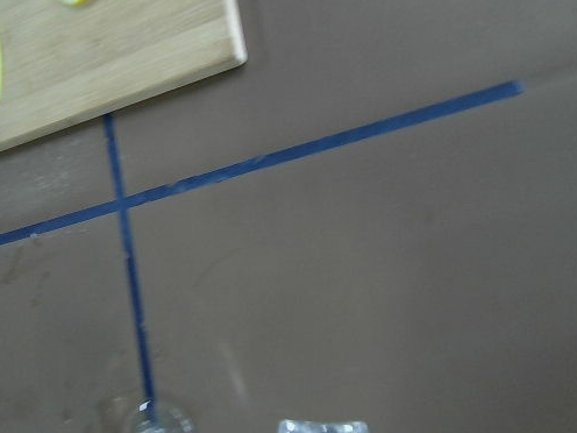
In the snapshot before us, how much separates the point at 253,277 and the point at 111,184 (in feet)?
0.523

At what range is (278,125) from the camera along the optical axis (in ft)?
1.349

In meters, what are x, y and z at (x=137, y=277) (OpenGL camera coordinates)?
(-0.127, -0.051, -0.452)

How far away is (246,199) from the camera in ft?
1.371

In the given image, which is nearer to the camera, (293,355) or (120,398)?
(293,355)

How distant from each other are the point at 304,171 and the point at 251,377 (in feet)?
0.522

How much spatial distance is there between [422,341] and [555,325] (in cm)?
8.1

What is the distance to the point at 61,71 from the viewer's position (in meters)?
0.479

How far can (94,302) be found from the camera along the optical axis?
1.533 feet

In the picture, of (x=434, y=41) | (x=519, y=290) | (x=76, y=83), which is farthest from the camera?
(x=76, y=83)

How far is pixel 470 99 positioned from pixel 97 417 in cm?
38.9

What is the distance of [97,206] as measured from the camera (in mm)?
473

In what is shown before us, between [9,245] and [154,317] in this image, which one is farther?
[9,245]

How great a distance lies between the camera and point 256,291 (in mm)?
410

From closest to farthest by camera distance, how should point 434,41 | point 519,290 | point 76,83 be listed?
point 519,290 < point 434,41 < point 76,83

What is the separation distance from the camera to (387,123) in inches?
14.94

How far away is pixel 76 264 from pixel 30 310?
0.221ft

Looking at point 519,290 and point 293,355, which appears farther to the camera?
point 293,355

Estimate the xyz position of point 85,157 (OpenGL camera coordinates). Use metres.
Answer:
(-0.184, 0.053, -0.482)

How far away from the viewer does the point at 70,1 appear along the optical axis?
473 mm

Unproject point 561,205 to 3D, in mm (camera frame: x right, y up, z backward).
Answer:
(168, 7, -336)

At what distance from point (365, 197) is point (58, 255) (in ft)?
0.944

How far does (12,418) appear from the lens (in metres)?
0.494
